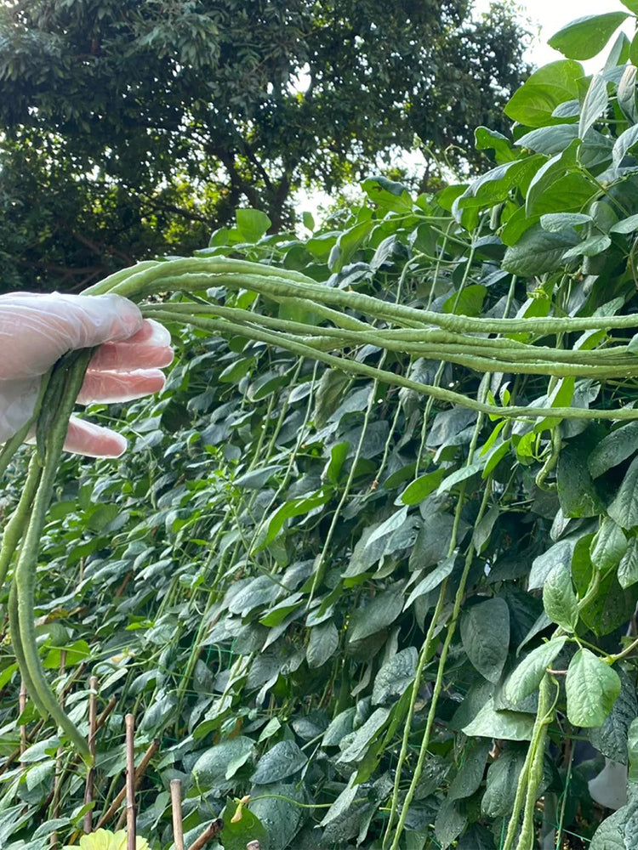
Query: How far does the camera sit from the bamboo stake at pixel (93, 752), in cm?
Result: about 194.4 cm
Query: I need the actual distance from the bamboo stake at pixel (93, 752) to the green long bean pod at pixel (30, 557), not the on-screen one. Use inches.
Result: about 40.7 in
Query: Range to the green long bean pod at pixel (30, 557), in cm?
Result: about 99.2 cm
